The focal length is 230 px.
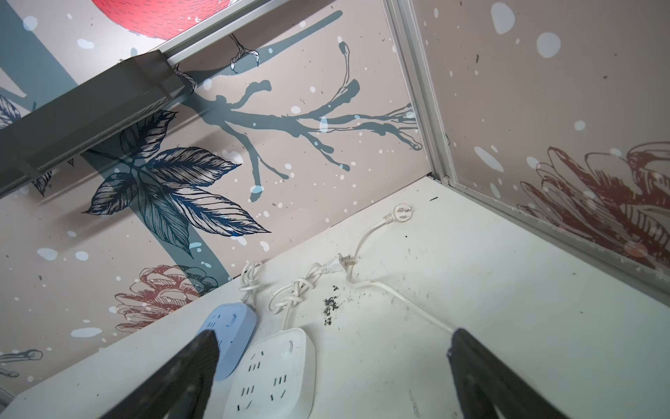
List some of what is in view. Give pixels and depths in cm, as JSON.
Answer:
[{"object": "blue socket block", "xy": [232, 326], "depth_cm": 35.6}, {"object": "white socket block", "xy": [275, 370], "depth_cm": 26.9}]

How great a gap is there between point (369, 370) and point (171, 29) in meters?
0.591

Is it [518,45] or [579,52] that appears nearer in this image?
[579,52]

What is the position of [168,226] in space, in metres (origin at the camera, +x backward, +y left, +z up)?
(-0.534, 0.376, -0.043)

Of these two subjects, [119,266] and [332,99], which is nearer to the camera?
[332,99]

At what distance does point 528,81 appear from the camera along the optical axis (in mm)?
271

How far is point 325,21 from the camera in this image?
17.53 inches

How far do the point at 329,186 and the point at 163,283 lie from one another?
0.460 m

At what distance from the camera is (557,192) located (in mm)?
311

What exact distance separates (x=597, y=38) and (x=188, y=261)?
725 millimetres

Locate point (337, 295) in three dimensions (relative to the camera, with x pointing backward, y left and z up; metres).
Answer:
(-0.363, -0.006, -0.130)

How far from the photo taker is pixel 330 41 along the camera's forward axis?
459mm

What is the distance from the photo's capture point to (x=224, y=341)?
0.340 metres

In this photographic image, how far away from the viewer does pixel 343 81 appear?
1.598ft

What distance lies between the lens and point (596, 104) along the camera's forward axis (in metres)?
0.220

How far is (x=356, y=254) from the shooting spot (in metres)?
0.426

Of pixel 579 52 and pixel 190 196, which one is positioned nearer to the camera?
pixel 579 52

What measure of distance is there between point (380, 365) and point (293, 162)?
0.401 m
